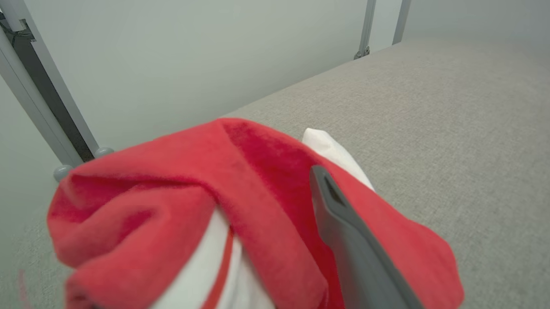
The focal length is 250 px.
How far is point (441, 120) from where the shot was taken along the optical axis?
0.302 meters

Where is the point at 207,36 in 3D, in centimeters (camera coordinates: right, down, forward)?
(-15.6, -27.4, 55.8)

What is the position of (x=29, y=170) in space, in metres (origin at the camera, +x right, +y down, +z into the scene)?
(-0.461, 0.030, 0.419)

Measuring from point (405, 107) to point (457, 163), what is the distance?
0.365 feet

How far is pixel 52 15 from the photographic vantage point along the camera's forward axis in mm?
357

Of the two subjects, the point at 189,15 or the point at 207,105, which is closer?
the point at 189,15

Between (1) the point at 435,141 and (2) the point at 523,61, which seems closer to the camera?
(1) the point at 435,141

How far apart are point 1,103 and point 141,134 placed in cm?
24.1

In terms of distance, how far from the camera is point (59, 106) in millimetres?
419

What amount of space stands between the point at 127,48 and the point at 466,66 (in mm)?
633

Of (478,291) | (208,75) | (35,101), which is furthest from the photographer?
(208,75)

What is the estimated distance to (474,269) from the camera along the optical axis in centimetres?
16.4

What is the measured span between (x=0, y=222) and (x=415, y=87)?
774 mm

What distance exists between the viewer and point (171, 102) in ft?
1.875

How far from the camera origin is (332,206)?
0.082 metres

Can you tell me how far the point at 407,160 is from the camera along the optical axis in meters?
0.248

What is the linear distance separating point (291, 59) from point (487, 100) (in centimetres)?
56.3

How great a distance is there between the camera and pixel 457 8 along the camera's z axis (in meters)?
0.758

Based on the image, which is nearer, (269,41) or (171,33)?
(171,33)

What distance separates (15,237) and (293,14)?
759 millimetres

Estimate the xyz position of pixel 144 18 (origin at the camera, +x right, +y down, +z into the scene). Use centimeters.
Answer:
(-24.9, -26.1, 45.1)

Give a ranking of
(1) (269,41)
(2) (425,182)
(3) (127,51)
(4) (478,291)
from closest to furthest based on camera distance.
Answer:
(4) (478,291) < (2) (425,182) < (3) (127,51) < (1) (269,41)

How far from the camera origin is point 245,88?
0.712 meters
